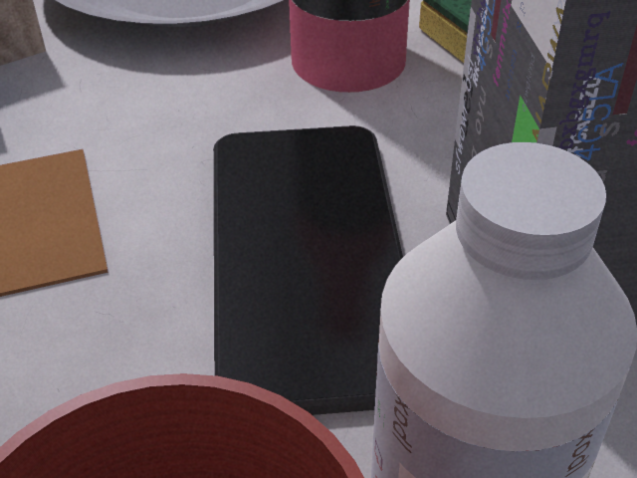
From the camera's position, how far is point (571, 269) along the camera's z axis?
0.186 m

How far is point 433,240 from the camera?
0.696ft

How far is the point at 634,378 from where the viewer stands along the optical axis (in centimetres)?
31.3

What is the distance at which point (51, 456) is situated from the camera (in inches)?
7.62

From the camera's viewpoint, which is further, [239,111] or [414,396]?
[239,111]

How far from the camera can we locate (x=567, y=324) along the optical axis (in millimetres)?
190

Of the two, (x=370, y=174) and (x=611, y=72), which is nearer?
(x=611, y=72)

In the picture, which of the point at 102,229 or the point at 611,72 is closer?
the point at 611,72

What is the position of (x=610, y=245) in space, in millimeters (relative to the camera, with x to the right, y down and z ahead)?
(98, 2, 297)

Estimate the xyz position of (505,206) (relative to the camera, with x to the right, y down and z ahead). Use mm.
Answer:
(38, -7, 182)

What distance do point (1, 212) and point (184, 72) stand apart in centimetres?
12.8

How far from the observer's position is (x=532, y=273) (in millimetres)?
184

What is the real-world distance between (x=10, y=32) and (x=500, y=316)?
35.3cm

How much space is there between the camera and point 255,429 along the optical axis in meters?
0.200

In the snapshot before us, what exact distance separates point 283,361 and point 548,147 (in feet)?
0.475

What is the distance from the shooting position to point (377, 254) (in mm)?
347

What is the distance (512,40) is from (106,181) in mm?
201
